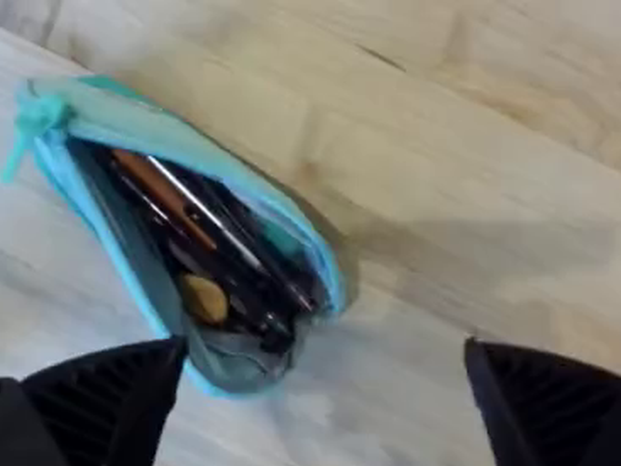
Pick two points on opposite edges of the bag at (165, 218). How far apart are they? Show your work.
Physical size: about 8.7 cm
Edges: (117, 265), (232, 153)
Apparent size = sqrt((232 - 117)^2 + (265 - 153)^2) = 161 px
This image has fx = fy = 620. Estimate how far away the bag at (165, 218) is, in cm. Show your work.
Depth = focal length * physical size / apparent size = 620 * 8.7 / 161 = 33.5 cm
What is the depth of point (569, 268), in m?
0.409
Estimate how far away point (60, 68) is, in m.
0.417
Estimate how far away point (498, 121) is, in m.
0.403
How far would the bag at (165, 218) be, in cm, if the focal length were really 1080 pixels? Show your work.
Depth = focal length * physical size / apparent size = 1080 * 8.7 / 161 = 58.4 cm
